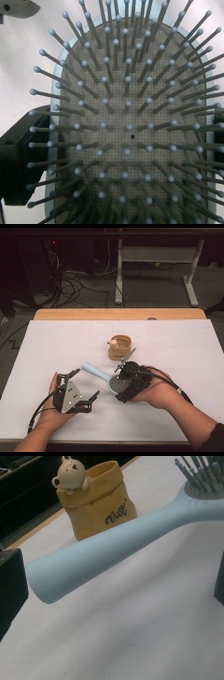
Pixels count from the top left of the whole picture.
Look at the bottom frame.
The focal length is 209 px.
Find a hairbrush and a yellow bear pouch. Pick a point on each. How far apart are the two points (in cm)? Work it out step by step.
Hairbrush: pixel (137, 538), depth ~ 12.1 cm
Yellow bear pouch: pixel (96, 499), depth ~ 21.9 cm
Difference in the image plane ~ 6.4 cm
Depth difference = 21.9 - 12.1 = 9.8 cm
Straight-line distance = sqrt(difference in the image plane**2 + depth difference**2) = sqrt(6.4**2 + 9.8**2) = 11.7 cm
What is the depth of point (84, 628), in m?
0.173
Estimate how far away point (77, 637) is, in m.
0.169
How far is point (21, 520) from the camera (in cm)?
163.5
